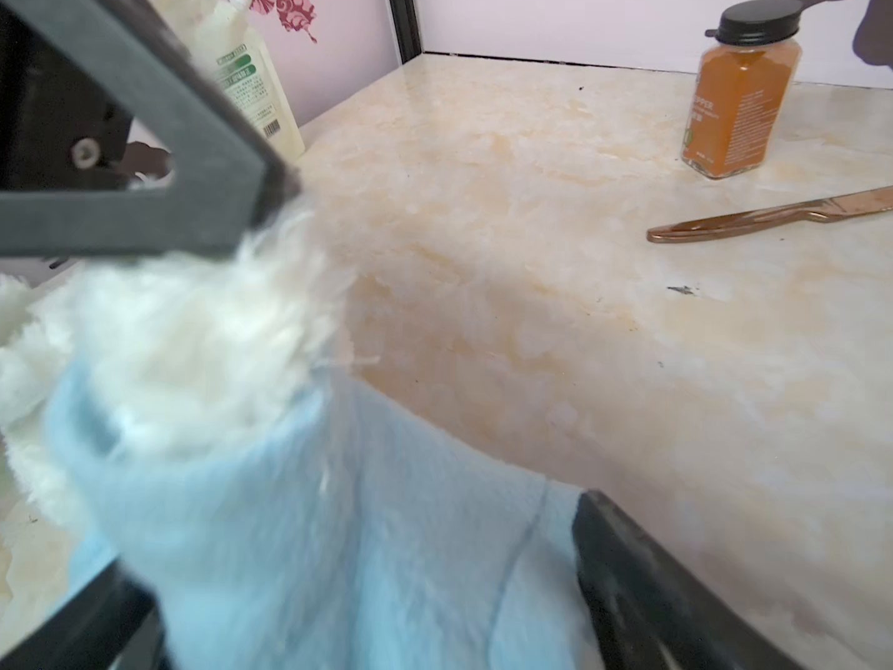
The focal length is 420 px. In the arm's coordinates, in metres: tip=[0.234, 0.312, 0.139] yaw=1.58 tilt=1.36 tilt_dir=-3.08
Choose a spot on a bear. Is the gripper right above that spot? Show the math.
Bear: at (168, 337)
Spot straight below the gripper: (459, 657)
Offset right in the picture: about -0.017 m
Offset up in the picture: about 0.001 m
Picture right, in the arm's axes = (cos(yaw), sin(yaw)) = (cos(1.58), sin(1.58)) = (-0.009, 1.000)
Picture up, in the arm's axes = (-sin(yaw), cos(yaw)) = (-1.000, -0.009)
Move = offset right * picture right + offset up * picture up = -0.017 * (-0.009, 1.000) + 0.001 * (-1.000, -0.009) = (-0.001, -0.017) m
Goal = tip + move = (0.234, 0.312) + (-0.001, -0.017) = (0.233, 0.295) m
Length of the move = sqrt((-0.001)^2 + (-0.017)^2) = 0.017 m
Lined up (within 0.02 m)? 0.017 < 0.02, so yes
